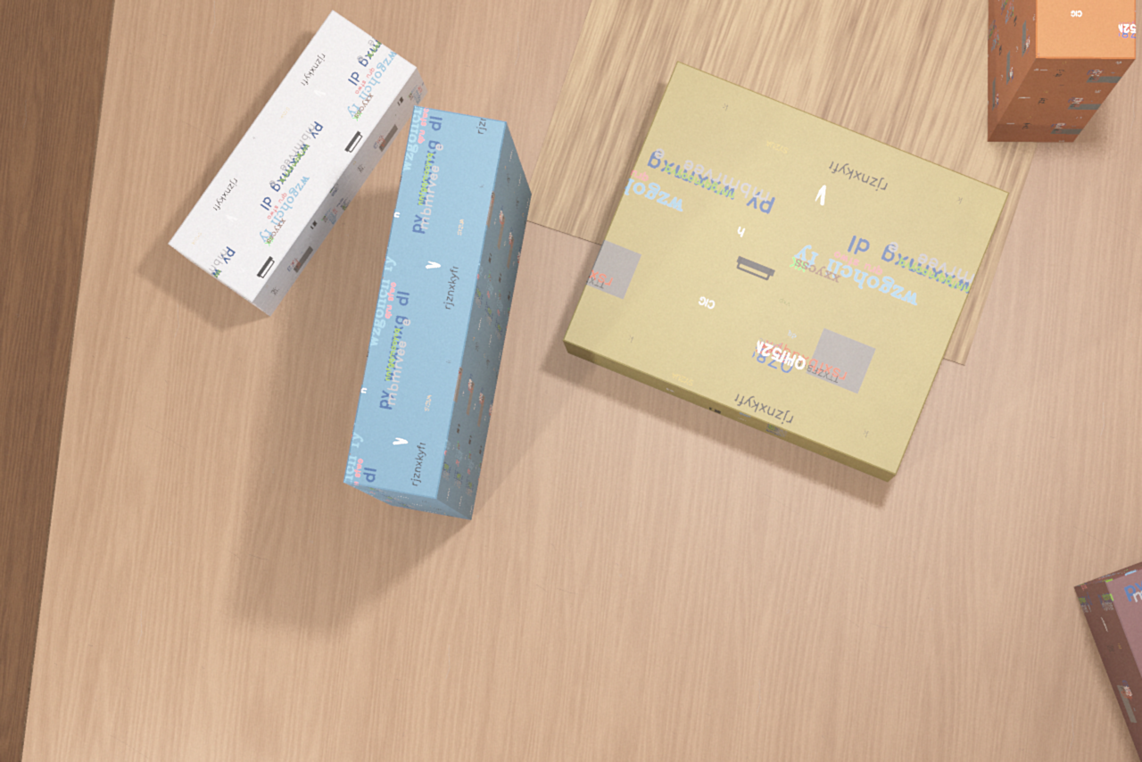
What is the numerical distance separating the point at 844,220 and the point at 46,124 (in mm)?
1168

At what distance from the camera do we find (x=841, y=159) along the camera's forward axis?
1990mm

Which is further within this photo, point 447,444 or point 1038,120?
point 1038,120

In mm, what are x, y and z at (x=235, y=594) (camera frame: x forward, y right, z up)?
(2071, -210, -134)

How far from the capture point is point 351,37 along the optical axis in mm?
2007

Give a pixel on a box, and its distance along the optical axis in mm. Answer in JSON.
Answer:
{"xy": [784, 271], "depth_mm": 1986}

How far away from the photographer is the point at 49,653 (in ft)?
6.798

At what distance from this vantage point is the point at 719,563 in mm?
2061

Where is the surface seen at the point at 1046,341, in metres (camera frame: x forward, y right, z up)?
(2.065, 0.298, 0.025)

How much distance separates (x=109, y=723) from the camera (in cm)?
206.7

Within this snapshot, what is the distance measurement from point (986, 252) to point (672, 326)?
22.1 cm

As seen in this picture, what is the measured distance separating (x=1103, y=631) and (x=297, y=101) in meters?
0.584

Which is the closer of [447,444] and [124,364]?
[447,444]

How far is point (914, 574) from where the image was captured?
2.056 metres

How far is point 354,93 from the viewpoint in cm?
200.4

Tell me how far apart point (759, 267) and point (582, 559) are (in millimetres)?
224

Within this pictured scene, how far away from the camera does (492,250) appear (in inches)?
72.94
